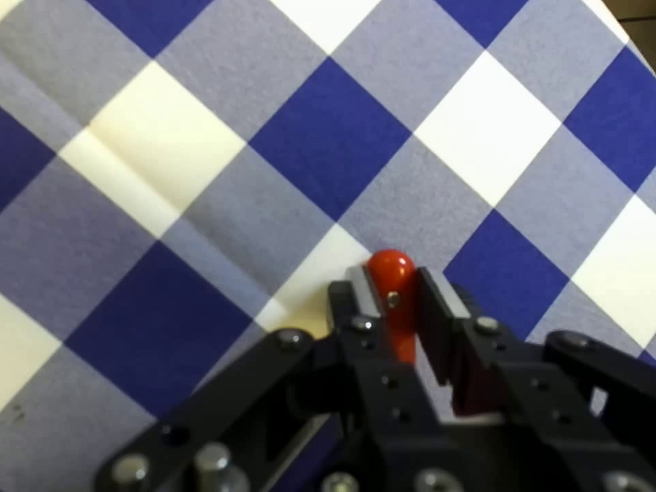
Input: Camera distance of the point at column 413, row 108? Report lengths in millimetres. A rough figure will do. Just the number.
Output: 185
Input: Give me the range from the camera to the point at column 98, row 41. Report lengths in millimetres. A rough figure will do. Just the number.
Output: 160
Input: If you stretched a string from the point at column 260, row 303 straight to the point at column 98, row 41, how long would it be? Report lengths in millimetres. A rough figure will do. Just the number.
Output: 101
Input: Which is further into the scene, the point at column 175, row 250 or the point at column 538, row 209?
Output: point at column 538, row 209
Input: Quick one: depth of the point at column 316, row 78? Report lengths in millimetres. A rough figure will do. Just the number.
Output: 177
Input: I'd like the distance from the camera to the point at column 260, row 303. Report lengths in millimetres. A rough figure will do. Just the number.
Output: 167
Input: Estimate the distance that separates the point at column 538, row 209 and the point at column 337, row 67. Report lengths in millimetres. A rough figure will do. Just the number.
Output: 92
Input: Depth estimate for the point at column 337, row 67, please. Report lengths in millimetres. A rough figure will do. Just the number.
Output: 179
